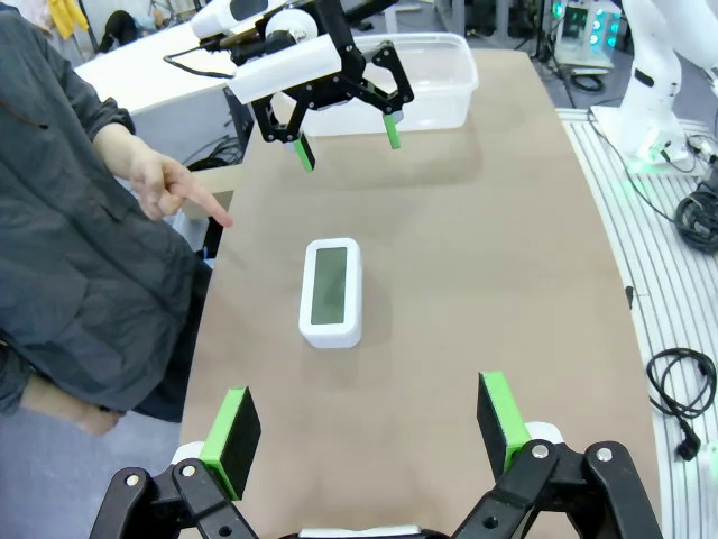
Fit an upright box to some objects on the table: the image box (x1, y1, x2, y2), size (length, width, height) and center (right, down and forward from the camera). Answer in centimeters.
- white digital clock: [298, 238, 362, 348], [13.8, 7.2, 4.8], [-3.0, 3.4, 51.5] cm

